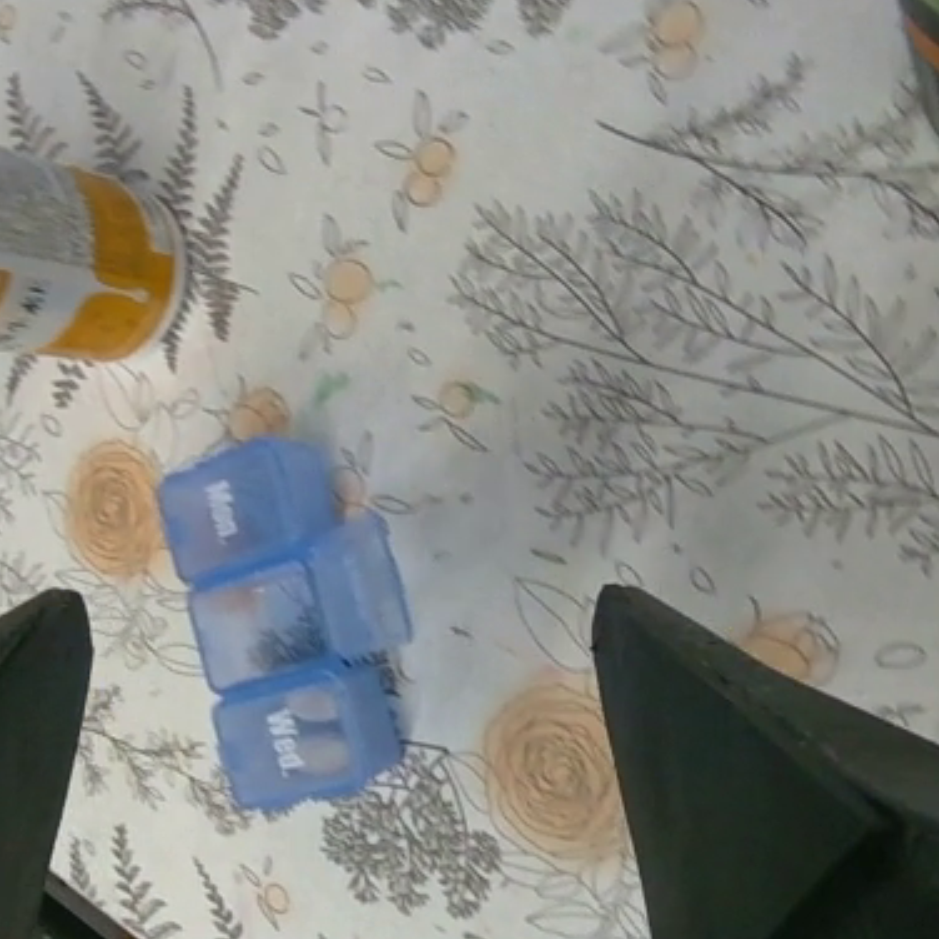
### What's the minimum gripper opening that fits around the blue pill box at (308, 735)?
30mm

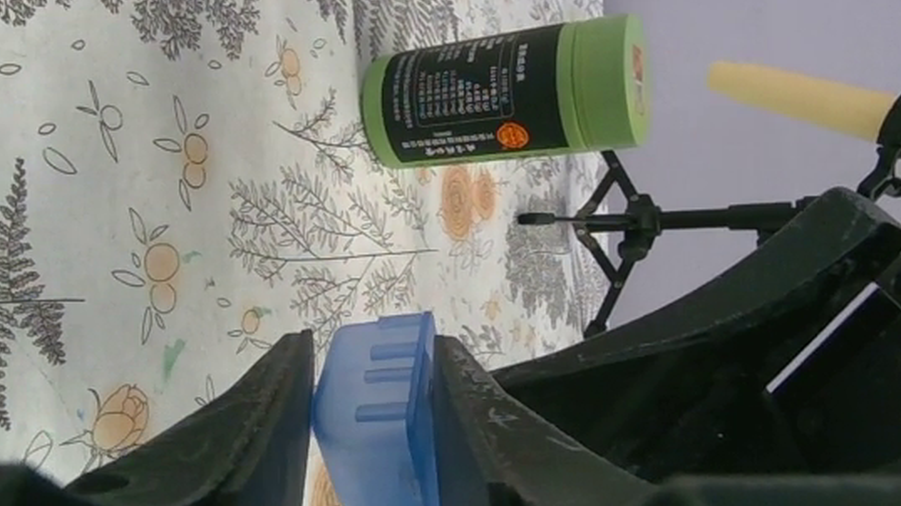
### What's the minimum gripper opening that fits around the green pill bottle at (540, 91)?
46mm

